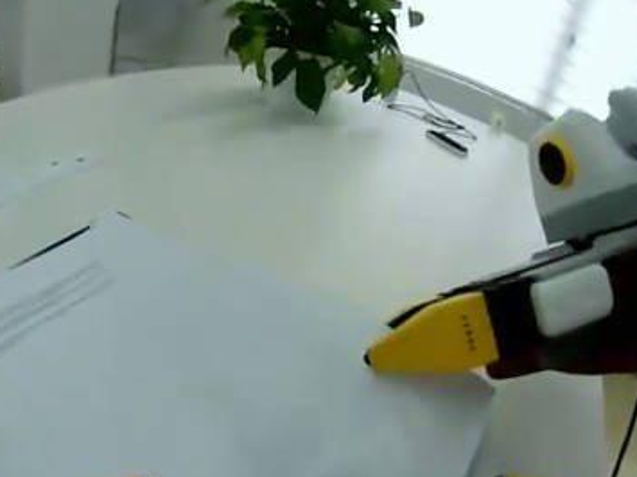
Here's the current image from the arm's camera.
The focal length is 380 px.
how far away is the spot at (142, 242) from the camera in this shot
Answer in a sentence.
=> The depth of the spot at (142, 242) is 26.6 cm.
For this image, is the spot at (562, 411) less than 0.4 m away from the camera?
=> Yes.
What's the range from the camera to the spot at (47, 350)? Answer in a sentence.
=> In camera coordinates, the spot at (47, 350) has a depth of 16.4 cm.
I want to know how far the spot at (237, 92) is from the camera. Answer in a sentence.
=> Measured from the camera, the spot at (237, 92) is 84.4 cm away.
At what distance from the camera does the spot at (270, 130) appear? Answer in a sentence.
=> The depth of the spot at (270, 130) is 59.7 cm.
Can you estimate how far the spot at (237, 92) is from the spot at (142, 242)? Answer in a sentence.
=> The vector from the spot at (142, 242) to the spot at (237, 92) has a length of 68.0 cm.
